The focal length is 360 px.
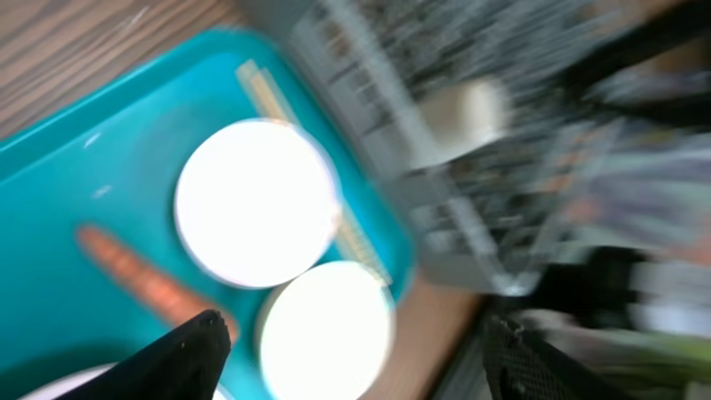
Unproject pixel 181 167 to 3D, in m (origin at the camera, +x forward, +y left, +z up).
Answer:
(0.278, 0.135, 0.026)

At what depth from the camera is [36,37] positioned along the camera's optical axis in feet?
0.772

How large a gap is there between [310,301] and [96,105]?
0.207 m

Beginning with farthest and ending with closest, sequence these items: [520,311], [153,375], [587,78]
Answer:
[520,311]
[587,78]
[153,375]

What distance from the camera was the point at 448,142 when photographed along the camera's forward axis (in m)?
0.321

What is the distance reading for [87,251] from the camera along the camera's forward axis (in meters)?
0.240

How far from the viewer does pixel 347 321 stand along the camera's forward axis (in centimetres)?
31.1

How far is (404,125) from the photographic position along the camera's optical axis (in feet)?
0.935

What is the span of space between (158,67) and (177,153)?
0.064 metres

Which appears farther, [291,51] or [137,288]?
[291,51]

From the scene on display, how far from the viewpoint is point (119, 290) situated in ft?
0.818

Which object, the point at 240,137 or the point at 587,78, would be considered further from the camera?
the point at 240,137

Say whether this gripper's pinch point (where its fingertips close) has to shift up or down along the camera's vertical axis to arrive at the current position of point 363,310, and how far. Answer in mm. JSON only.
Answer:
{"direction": "down", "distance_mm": 63}

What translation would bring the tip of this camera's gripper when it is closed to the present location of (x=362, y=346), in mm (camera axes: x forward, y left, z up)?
(221, -6, -94)

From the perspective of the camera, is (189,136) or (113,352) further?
(189,136)

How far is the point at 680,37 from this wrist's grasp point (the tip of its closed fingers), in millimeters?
199

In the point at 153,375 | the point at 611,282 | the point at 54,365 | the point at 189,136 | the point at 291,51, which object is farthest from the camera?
the point at 611,282

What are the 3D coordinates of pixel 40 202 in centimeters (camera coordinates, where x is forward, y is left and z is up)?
(22.9, 20.2, -0.1)

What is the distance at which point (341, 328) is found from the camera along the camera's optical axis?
309 mm

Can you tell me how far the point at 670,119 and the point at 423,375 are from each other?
1.162 ft

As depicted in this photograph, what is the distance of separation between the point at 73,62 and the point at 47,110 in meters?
0.038

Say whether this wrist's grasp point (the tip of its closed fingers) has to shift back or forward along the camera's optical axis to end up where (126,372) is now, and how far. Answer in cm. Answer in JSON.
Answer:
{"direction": "back", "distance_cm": 3.4}

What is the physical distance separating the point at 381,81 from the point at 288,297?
0.177m

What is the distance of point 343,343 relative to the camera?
309 millimetres

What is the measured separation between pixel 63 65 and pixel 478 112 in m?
0.310

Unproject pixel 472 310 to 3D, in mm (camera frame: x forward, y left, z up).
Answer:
(461, -149, -140)

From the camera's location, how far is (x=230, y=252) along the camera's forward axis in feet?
0.847
